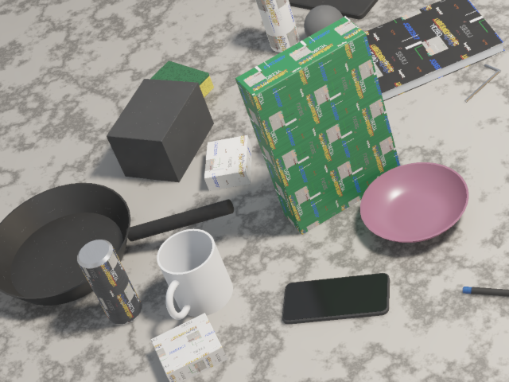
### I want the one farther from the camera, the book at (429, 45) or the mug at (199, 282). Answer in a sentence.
The book is more distant.

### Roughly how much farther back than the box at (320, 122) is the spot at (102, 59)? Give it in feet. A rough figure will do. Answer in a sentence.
The spot at (102, 59) is 2 feet farther back.

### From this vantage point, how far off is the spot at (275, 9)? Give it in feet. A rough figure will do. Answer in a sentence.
Its depth is about 7 feet.

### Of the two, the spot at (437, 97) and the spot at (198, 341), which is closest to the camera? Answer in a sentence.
The spot at (198, 341) is nearer.

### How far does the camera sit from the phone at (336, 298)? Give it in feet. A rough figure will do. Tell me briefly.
Approximately 6 feet.

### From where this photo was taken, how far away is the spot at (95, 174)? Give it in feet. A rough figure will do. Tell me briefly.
Estimated at 7 feet.

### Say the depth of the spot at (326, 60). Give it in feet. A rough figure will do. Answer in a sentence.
The camera is 6 feet from the spot at (326, 60).

